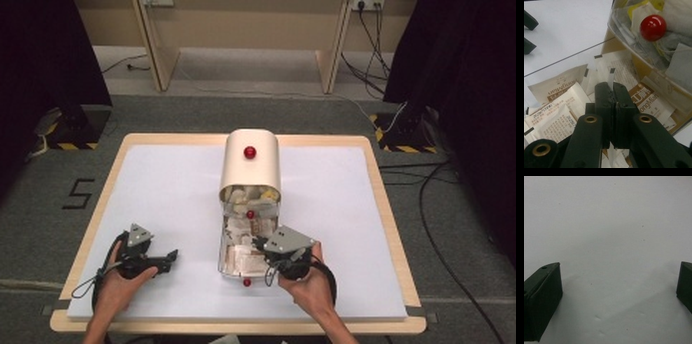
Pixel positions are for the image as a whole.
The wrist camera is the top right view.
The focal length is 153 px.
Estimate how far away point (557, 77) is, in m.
0.164
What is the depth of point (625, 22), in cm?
13.3
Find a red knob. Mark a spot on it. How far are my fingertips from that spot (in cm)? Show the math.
Where the fingertips would meet: at (606, 92), depth ~ 11.2 cm
Red knob: at (652, 27), depth ~ 9.8 cm
Ahead = object depth - fingertip depth = 9.8 - 11.2 = -1.4 cm
Right of the fingertips ~ 2.9 cm
Down from the fingertips ~ -4.3 cm
Total distance = sqrt(ahead**2 + right**2 + down**2) = sqrt((-1.4)**2 + 2.9**2 + (-4.3)**2) = 5.4 cm
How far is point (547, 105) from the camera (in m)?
0.148
